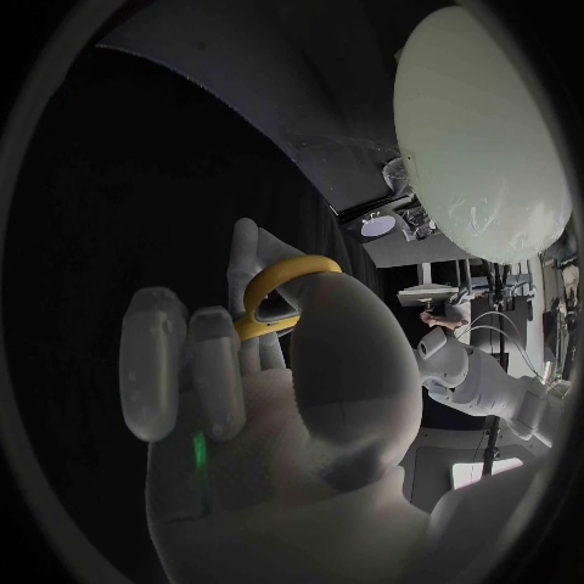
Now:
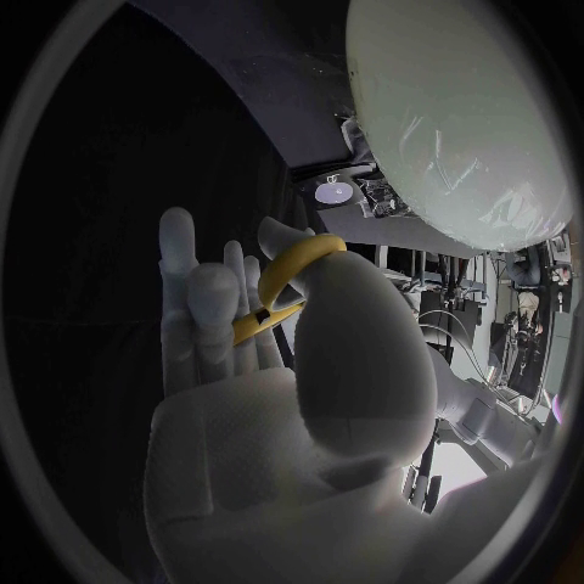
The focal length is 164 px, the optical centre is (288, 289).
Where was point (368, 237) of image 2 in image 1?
[411, 258]
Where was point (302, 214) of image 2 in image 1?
[342, 247]
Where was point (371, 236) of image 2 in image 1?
[415, 256]
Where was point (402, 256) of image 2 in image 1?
[446, 268]
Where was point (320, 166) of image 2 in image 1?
[364, 205]
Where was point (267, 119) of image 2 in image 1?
[317, 175]
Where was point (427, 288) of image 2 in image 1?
[475, 295]
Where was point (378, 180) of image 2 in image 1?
[418, 207]
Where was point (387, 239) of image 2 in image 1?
[430, 255]
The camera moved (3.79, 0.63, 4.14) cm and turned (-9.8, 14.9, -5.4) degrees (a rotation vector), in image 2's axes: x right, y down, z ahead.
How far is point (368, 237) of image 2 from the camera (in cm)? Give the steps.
Match in image 1: (411, 258)
Lens distortion: too large to triangulate
Depth by eye ≈ 58.8 cm
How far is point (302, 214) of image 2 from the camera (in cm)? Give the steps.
Match in image 1: (342, 247)
Lens distortion: too large to triangulate
Depth by eye ≈ 113.7 cm
